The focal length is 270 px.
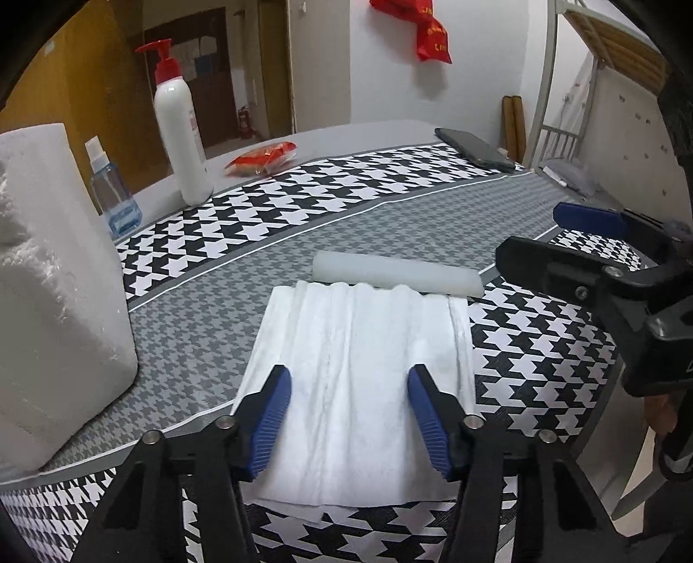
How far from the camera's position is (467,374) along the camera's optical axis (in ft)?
0.408

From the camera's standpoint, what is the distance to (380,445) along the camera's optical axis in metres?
0.103

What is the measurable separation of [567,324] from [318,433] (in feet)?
0.581

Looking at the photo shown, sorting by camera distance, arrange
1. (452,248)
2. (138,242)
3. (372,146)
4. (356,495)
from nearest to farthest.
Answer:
(356,495), (452,248), (138,242), (372,146)

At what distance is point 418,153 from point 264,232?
0.252m

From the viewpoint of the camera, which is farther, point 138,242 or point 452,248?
point 138,242

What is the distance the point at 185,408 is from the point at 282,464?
0.062 metres

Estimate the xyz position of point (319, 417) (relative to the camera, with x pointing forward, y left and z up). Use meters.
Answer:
(0.110, 0.013, -0.051)

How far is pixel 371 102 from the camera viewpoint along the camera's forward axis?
3.467ft

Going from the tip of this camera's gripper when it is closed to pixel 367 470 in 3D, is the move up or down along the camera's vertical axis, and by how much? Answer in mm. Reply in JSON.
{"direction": "down", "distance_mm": 36}

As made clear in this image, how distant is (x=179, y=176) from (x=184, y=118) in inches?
2.44

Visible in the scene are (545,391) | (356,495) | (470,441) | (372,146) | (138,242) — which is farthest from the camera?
(372,146)

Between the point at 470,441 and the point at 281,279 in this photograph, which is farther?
the point at 281,279

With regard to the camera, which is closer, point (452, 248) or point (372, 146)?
point (452, 248)

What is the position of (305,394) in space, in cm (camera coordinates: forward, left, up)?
(11.6, 2.0, -4.3)

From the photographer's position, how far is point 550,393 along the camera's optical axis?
0.114m

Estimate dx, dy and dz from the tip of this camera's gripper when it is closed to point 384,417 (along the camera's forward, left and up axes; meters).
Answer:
(-0.021, -0.016, -0.017)

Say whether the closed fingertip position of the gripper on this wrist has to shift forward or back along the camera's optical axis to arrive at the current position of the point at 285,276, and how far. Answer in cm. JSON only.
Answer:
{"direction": "forward", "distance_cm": 4.1}

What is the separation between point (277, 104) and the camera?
6.571 ft

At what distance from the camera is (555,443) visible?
53mm

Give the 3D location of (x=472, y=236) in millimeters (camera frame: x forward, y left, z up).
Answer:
(199, -102, 54)

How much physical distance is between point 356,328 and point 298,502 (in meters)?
0.090

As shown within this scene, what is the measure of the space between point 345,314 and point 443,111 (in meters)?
1.725

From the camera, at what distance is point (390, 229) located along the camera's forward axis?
0.202 m

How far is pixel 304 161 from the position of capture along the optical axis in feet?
0.971

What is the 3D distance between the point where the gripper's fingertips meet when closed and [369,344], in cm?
1.7

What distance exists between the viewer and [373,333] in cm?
13.7
